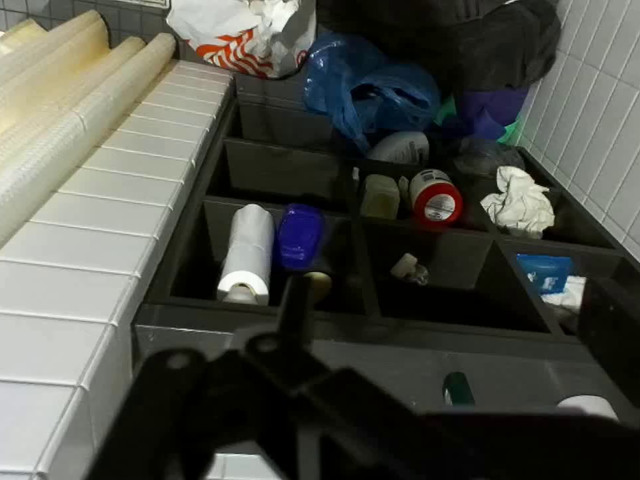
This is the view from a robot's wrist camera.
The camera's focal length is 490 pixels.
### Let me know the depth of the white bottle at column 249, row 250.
26.5 in

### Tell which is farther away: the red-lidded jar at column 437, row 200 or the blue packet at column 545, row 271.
the red-lidded jar

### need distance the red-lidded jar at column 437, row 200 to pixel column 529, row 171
15.7 in

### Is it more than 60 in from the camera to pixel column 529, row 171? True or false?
false

